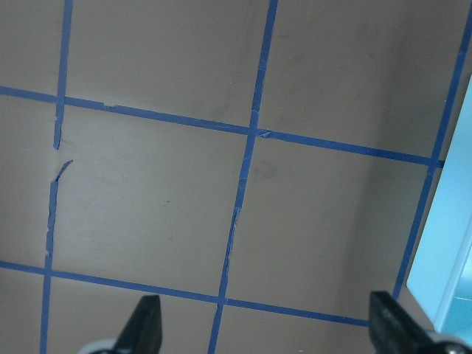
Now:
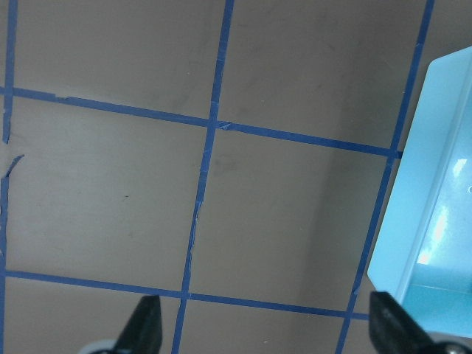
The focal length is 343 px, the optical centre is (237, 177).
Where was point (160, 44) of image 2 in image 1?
[204, 55]
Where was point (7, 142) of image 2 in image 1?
[57, 148]
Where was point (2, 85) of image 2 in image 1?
[55, 94]
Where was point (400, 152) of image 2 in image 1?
[441, 161]
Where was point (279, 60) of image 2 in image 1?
[319, 70]
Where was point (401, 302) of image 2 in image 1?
[445, 313]
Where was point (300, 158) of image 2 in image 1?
[339, 167]
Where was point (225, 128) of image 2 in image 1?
[265, 136]
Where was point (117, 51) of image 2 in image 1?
[163, 62]
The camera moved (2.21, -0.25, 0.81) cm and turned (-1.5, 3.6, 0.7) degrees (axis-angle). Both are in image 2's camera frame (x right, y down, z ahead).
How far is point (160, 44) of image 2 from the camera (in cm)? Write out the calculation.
Match in image 1: (204, 55)
Lens distortion: small
Corrected for the turn = (204, 55) rotated by (1.5, -3.6, -0.7) degrees = (180, 44)
Shift in x = 180 - 160 = 20 px
Pixels from centre = 180 - 237 = -57 px
Depth = (focal length * move right - pixels from centre * move ahead) / shift = (343 * 2.21 - (-57) * 0.81) / 20 = (758.03 - (-46.17)) / 20 = 804.2 / 20 = 40.2 cm
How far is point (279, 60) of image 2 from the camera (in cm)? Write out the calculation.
Match in image 1: (319, 70)
Lens distortion: small
Corrected for the turn = (319, 70) rotated by (1.5, -3.6, -0.7) degrees = (296, 61)
Shift in x = 296 - 279 = 17 px
Pixels from centre = 296 - 237 = 59 px
Depth = (focal length * move right - pixels from centre * move ahead) / shift = (343 * 2.21 - 59 * 0.81) / 17 = (758.03 - 47.79) / 17 = 710.24 / 17 = 41.8 cm
